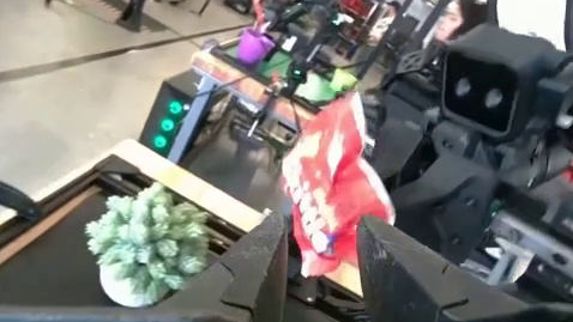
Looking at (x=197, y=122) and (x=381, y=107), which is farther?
(x=197, y=122)

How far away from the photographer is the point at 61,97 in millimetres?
2526

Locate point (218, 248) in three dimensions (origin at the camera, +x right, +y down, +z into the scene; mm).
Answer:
(-116, 150, 666)

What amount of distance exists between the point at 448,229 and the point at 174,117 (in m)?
2.070

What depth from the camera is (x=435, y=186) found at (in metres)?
0.193

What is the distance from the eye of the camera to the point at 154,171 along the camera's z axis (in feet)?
2.493

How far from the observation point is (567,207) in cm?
17.6

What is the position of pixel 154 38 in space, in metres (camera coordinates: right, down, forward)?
(-1.483, -1.369, 4.363)

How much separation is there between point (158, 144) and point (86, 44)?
1.751 metres

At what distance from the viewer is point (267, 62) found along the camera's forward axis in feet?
6.612

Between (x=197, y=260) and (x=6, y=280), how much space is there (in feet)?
0.728

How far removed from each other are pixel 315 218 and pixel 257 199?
2.310m

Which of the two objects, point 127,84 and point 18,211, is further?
point 127,84

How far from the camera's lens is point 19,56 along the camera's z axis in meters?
2.656

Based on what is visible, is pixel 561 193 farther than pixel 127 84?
No

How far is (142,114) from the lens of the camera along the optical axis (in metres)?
2.890

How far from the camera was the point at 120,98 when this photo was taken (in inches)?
114.39

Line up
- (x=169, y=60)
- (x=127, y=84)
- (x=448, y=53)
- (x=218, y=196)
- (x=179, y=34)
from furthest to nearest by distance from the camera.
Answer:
(x=179, y=34), (x=169, y=60), (x=127, y=84), (x=218, y=196), (x=448, y=53)

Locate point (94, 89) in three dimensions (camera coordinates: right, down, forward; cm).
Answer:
(-139.8, -52.3, 282.6)

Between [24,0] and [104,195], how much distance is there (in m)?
3.731

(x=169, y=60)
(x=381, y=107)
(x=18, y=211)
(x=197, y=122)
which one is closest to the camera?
(x=381, y=107)

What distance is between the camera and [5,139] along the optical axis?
76.92 inches

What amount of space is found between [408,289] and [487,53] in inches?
6.56
